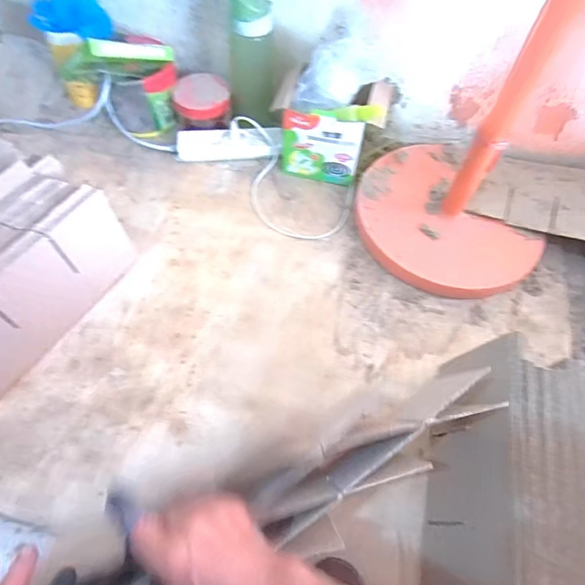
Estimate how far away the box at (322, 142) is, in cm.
70.0
